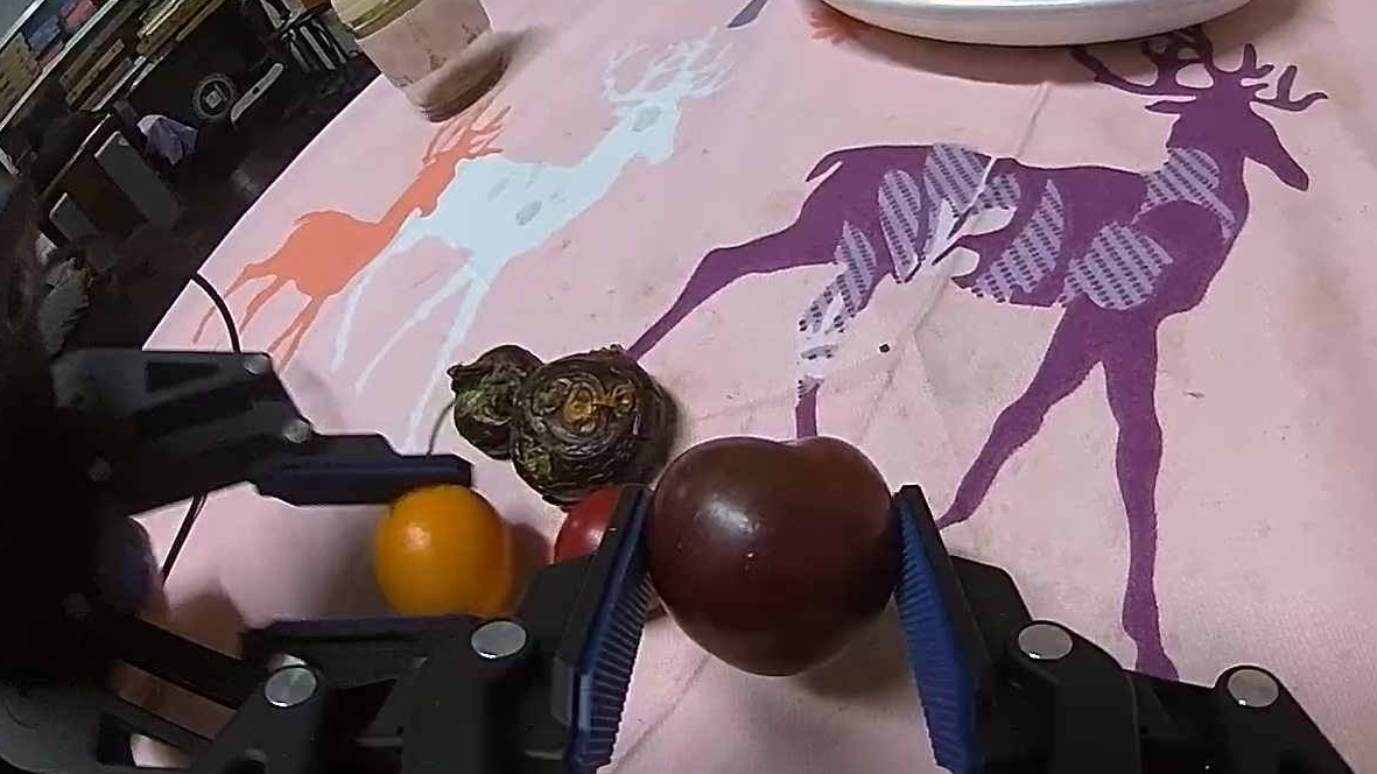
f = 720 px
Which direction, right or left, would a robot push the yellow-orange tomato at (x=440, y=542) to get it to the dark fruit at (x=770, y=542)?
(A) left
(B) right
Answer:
B
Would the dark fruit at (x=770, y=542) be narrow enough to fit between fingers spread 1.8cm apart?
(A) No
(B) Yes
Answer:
A
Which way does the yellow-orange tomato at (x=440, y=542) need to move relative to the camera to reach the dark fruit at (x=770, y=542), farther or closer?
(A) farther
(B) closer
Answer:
B
